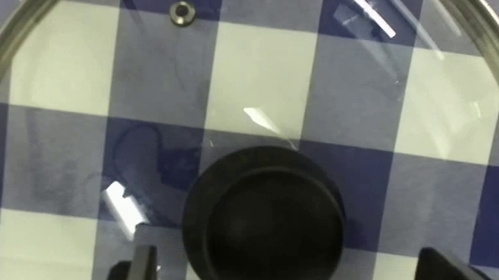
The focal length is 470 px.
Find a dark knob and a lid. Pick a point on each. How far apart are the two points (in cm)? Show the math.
Dark knob: pixel (264, 217), depth ≈ 14.9 cm
Lid: pixel (147, 75), depth ≈ 19.4 cm
Difference in the image plane ≈ 7.1 cm
Depth difference = 19.4 − 14.9 = 4.5 cm
Straight-line distance = √(difference in the image plane² + depth difference²) = √(7.1² + 4.5²) = 8.4 cm
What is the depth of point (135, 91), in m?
0.195
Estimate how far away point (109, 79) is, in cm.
19.4
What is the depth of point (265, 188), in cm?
14.9
